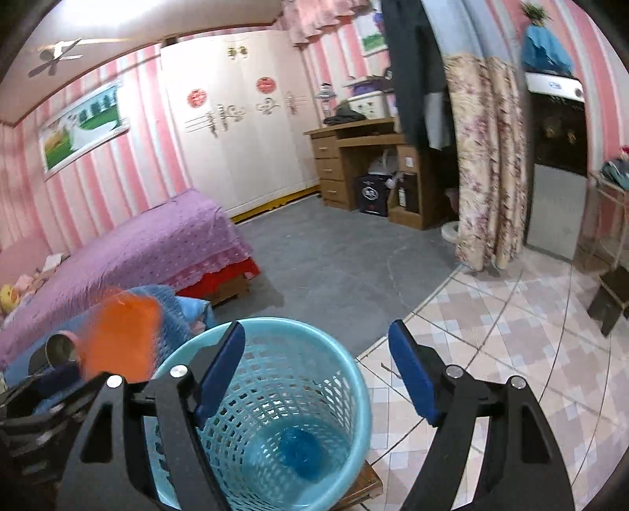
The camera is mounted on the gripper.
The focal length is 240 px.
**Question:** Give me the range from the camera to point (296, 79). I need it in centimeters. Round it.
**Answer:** 218 cm

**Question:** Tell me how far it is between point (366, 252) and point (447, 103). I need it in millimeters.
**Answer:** 925 mm

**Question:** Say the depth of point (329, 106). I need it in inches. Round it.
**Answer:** 83 in

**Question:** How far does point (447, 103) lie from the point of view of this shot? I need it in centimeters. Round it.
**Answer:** 84 cm

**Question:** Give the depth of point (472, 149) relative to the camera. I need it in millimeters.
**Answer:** 680 mm

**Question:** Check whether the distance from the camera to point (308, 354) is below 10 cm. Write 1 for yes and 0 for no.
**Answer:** 0

